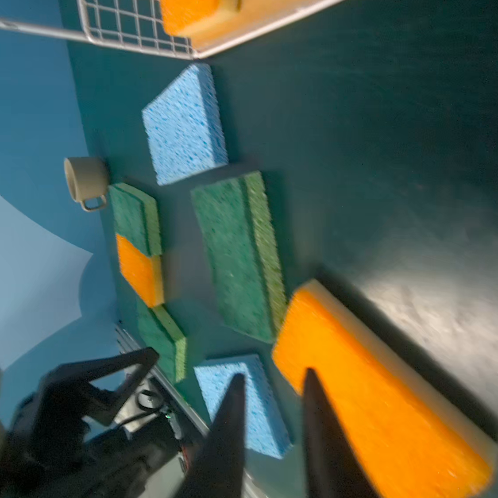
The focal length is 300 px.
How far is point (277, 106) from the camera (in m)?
0.189
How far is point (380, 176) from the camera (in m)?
0.150
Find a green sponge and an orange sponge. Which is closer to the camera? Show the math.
Green sponge: at (232, 203), depth ≈ 21.1 cm
Orange sponge: at (426, 457), depth ≈ 14.4 cm
Depths: 14.4 < 21.1
Answer: orange sponge
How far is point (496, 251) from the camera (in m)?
0.121
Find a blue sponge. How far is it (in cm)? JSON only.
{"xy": [182, 114], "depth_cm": 24.9}
